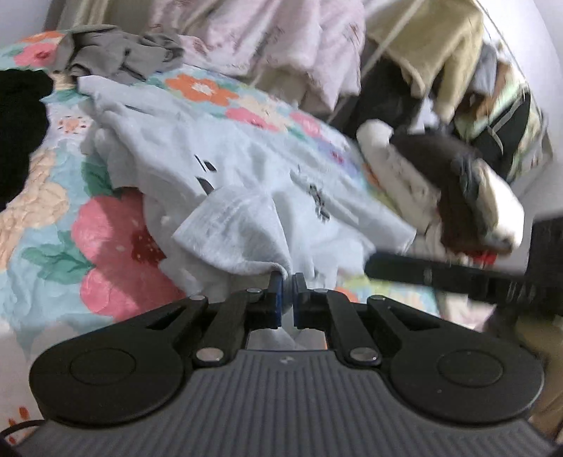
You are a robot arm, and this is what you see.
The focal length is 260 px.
[request] what depth is the spot at [121, 282] at
Tell me briefly.
[reply] Maybe 17.6 cm.
[request] distance camera the spot at [323, 231]
Tell me briefly.
[reply] Maybe 37.5 cm.
[request] What's the additional depth of the spot at [340, 132] compared with the spot at [428, 251]? Tell me briefly.
[reply] 68.5 cm, approximately.
[request] Depth reading at the spot at [249, 206]? Tell me briefly.
[reply] Approximately 17.2 cm.
[request] For this image, determine the depth of the spot at [366, 240]. Tell me briefly.
[reply] 41.6 cm or so.
[request] Say the depth of the spot at [429, 49]. Tell me briefly.
[reply] 85.6 cm or so.
[request] How far apart, point to point, are the spot at [121, 282] and the spot at [340, 132]? Tell me briefly.
[reply] Straight line: 120.0 cm.
